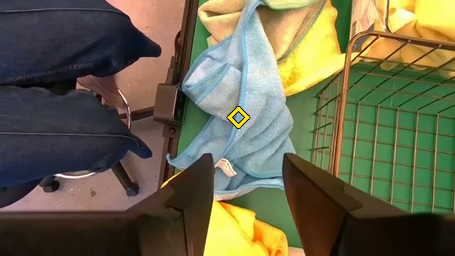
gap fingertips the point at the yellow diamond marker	137 millimetres.
